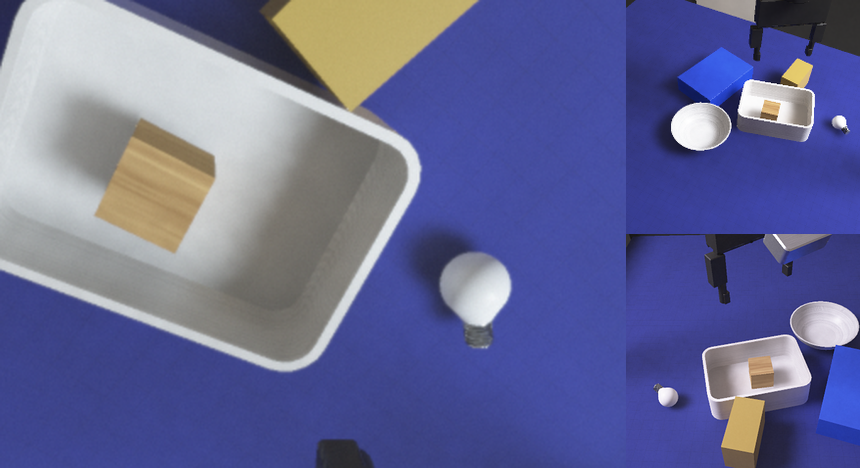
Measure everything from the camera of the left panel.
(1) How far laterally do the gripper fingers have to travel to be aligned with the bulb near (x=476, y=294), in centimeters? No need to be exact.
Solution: For the bulb near (x=476, y=294): 18 centimeters right.
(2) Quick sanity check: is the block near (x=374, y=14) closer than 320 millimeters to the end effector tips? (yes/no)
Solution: yes
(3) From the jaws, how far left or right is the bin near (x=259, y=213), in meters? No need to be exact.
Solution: Approximately 0.06 meters right.
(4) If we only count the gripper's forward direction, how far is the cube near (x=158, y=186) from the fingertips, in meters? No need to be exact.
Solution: Roughly 0.19 meters ahead of the tips.
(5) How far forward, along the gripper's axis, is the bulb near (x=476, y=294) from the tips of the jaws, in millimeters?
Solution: The bulb near (x=476, y=294) is 199 millimeters ahead.
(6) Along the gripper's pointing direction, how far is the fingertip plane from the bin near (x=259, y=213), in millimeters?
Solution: Roughly 233 millimeters.
